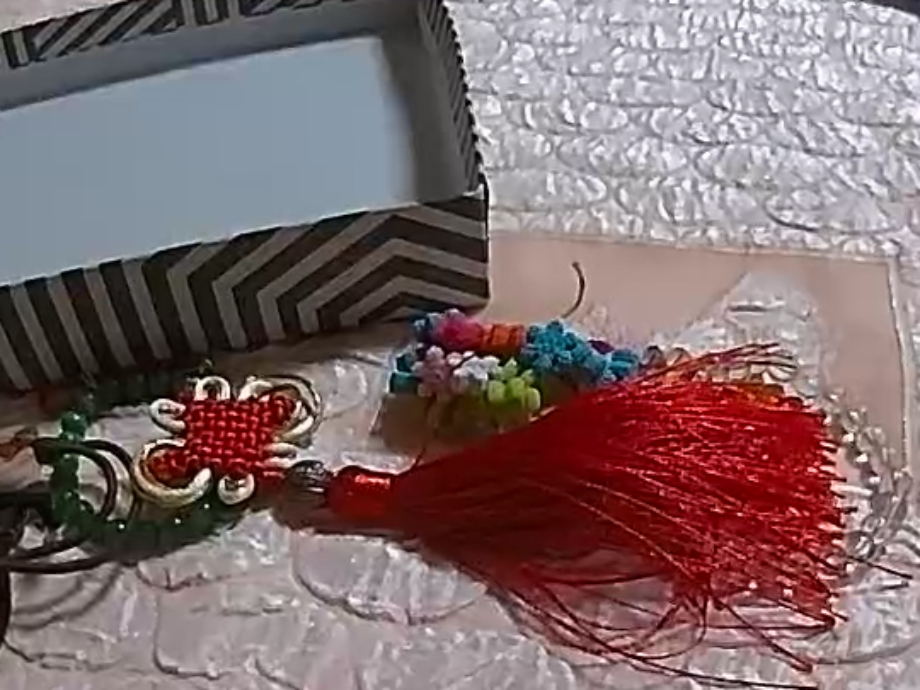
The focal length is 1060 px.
The shallow striped box lid at (x=350, y=266) lies at a distance from the red tassel at (x=663, y=511) of about 4 inches.
To grasp the red tassel at (x=663, y=511), the gripper must open about 2 inches.
Tip to tip, the red tassel at (x=663, y=511) measures about 5 inches.
